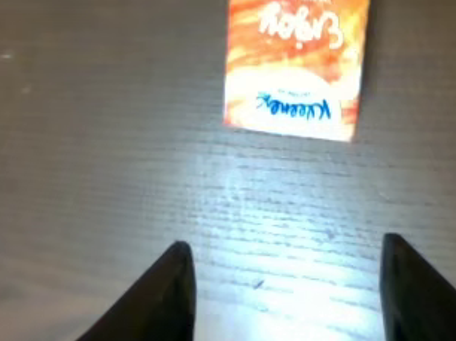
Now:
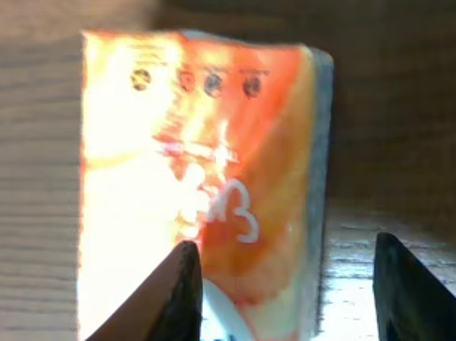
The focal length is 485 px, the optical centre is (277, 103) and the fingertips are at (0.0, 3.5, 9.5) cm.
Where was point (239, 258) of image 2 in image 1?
[330, 56]
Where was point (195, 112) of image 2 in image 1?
out of view
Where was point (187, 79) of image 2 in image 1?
out of view
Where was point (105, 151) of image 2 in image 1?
out of view
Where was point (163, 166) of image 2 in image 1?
[284, 6]
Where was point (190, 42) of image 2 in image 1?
out of view
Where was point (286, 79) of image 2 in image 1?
out of view
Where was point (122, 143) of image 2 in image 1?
out of view
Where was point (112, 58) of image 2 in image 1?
out of view
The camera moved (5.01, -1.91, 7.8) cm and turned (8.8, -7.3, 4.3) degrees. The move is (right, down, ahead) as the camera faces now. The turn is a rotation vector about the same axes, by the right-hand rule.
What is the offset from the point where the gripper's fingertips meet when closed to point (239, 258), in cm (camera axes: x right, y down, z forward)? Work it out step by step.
Match in image 1: (330, 56)
Lens distortion: small
With the camera's turn undone = (330, 56) rotated by (-8.8, 7.3, -4.3) degrees = (393, 124)
Disparity in x = 393 - 239 = 154 px
Pixels from centre = 393 - 277 = 116 px
Depth = (focal length * move right - pixels from centre * move ahead) / disparity = (485 * 5.01 - 116 * 7.8) / 154 = (2429.85 - 904.8) / 154 = 1525.05 / 154 = 9.9 cm
Right of the camera = (x - centre x) * depth / focal length = (239 - 277) * 9.9 / 485 = -0.8 cm
Down from the camera = (y - centre y) * depth / focal length = (258 - 103) * 9.9 / 485 = 3.2 cm
Offset = (right, down, depth) - fingertips = (-0.8, 3.2, 9.9) - (0.0, 3.5, 9.5) = (-0.8, -0.3, 0.4) cm
Is that point where the fingertips would close? yes
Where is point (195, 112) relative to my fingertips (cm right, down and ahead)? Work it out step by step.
Match in image 1: out of view, so can't triangulate
Depth by eye ≈ 9.5 cm
Right of the camera = (x - centre x) * depth / focal length = (195 - 277) * 9.5 / 485 = -1.6 cm
Down from the camera = (y - centre y) * depth / focal length = (112 - 103) * 9.5 / 485 = 0.2 cm
Offset = (right, down, depth) - fingertips = (-1.6, 0.2, 9.5) - (0.0, 3.5, 9.5) = (-1.6, -3.3, 0.0) cm
Is that point where the fingertips would close? no
